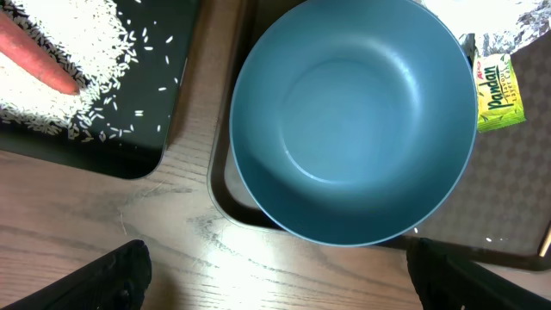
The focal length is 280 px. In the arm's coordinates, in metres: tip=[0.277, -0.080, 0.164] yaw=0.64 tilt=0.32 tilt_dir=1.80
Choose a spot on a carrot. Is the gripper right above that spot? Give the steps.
Carrot: pixel (20, 47)
Going straight down, the gripper lands at: (253, 168)
Offset right in the image: about -0.175 m
Offset up in the image: about 0.094 m
Image right, in the arm's axes = (cos(yaw), sin(yaw)) = (cos(0.64), sin(0.64)) = (0.802, 0.597)
Image up, in the arm's axes = (-sin(yaw), cos(yaw)) = (-0.597, 0.802)
Move = offset right * image right + offset up * image up = -0.175 * (0.802, 0.597) + 0.094 * (-0.597, 0.802) = (-0.196, -0.029) m
Target = tip + move = (0.277, -0.080) + (-0.196, -0.029) = (0.081, -0.109) m
Distance to move = sqrt((-0.196)^2 + (-0.029)^2) = 0.198 m
Lined up (within 0.02 m)? 0.198 >= 0.02, so no
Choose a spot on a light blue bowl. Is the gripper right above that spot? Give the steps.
Light blue bowl: pixel (353, 123)
Going straight down, the gripper lands at: (253, 168)
Offset right in the image: about 0.097 m
Offset up in the image: about 0.036 m
Image right, in the arm's axes = (cos(yaw), sin(yaw)) = (cos(0.64), sin(0.64)) = (0.802, 0.597)
Image up, in the arm's axes = (-sin(yaw), cos(yaw)) = (-0.597, 0.802)
Move = offset right * image right + offset up * image up = 0.097 * (0.802, 0.597) + 0.036 * (-0.597, 0.802) = (0.056, 0.087) m
Target = tip + move = (0.277, -0.080) + (0.056, 0.087) = (0.333, 0.007) m
Distance to move = sqrt(0.056^2 + 0.087^2) = 0.103 m
Lined up (within 0.02 m)? 0.103 >= 0.02, so no
